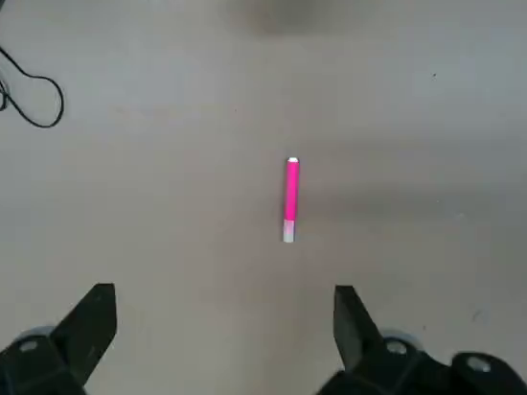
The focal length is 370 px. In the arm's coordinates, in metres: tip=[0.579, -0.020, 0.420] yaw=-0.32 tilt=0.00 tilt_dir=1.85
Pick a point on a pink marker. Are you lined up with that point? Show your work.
Pink marker: pixel (293, 162)
Going straight down, the gripper lands at: (246, 169)
Gap right in the image ≈ 0.071 m
Gap up in the image ≈ 0.010 m
Image right, in the arm's axes = (cos(yaw), sin(yaw)) = (cos(-0.32), sin(-0.32)) = (0.949, -0.315)
Image up, in the arm's axes = (-sin(yaw), cos(yaw)) = (0.315, 0.949)
Move = gap right · image right + gap up · image up = 0.071 · (0.949, -0.315) + 0.010 · (0.315, 0.949) = (0.071, -0.013) m
New position = tip + move = (0.579, -0.020) + (0.071, -0.013) = (0.650, -0.033) m
Distance to move = √(0.071² + (-0.013)²) = 0.072 m
Lined up (within 0.02 m)? 0.072 ≥ 0.02, so no
